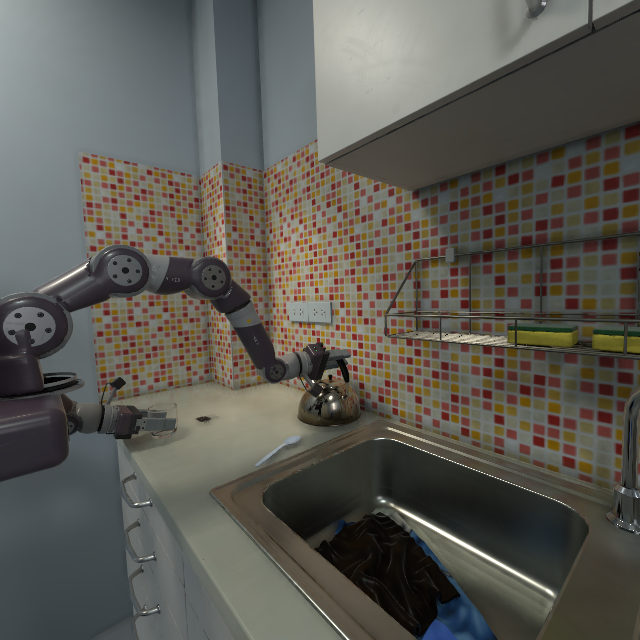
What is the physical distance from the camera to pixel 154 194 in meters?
1.288

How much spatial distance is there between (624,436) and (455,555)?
0.390 meters

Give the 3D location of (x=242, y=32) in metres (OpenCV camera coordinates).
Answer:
(-0.300, -1.112, 1.285)

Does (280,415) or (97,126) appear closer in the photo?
(280,415)

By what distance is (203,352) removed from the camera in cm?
143.4

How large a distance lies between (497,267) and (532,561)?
0.558 meters

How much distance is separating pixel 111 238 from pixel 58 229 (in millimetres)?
151

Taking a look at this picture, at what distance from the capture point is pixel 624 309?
21.90 inches

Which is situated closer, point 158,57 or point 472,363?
point 472,363

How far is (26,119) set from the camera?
1.048 metres

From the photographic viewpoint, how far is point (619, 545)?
469 millimetres

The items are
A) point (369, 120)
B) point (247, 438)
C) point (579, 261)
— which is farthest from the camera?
point (247, 438)

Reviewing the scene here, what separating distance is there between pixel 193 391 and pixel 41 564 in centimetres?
71.2

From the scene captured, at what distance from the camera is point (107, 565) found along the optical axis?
48.45 inches

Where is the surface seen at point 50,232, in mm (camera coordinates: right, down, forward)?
(-888, -288, 1094)

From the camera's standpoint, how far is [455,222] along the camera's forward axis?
0.765 metres

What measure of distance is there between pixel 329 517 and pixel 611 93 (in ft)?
2.917

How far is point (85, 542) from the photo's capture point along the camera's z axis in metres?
1.184

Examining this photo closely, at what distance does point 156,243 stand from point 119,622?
1454 mm

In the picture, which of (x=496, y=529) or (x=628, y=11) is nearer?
(x=628, y=11)

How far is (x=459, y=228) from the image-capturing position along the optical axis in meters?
0.759

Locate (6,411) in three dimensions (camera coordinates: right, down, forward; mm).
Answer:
(-409, 119, 433)

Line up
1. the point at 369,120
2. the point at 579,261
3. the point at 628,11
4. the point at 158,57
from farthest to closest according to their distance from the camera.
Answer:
the point at 158,57, the point at 579,261, the point at 369,120, the point at 628,11
